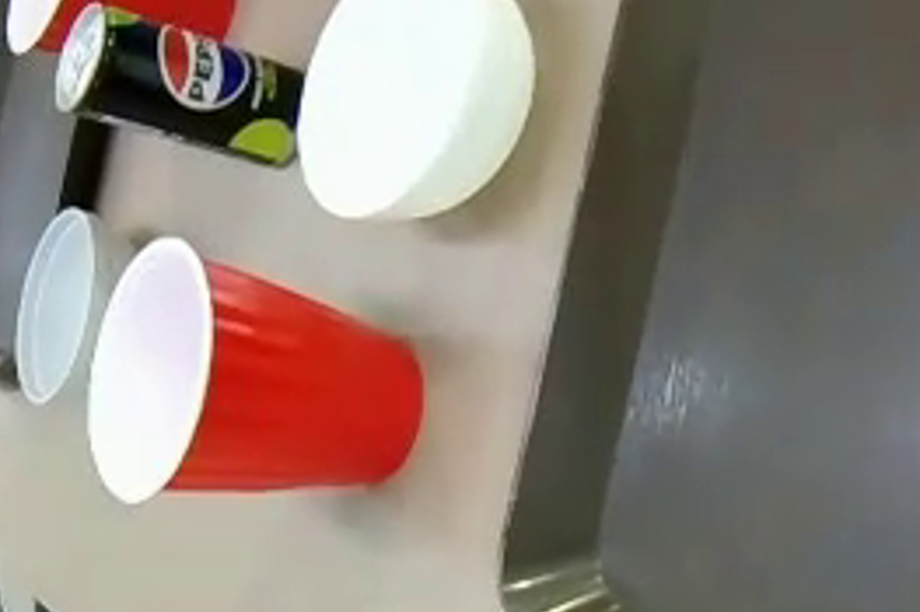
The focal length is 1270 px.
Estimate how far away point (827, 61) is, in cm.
36.8
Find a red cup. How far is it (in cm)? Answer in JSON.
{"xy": [232, 382], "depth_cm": 43.2}
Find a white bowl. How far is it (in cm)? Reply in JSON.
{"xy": [421, 68], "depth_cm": 46.6}
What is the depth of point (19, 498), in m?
0.837
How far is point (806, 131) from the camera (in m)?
0.372
